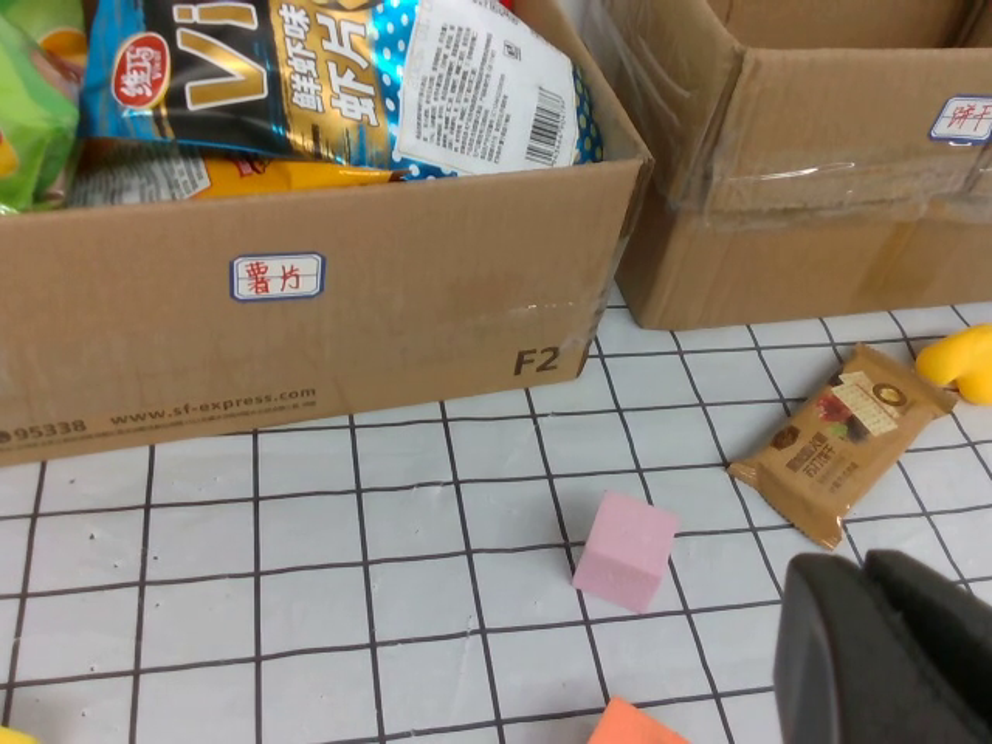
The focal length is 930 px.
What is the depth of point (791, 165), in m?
0.452
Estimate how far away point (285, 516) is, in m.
0.434
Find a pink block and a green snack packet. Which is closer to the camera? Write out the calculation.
Pink block: at (628, 549), depth: about 40.3 cm
Green snack packet: at (39, 92), depth: about 31.7 cm
Comparison: 31.7 < 40.3
Closer: green snack packet
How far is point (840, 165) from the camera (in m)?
0.458
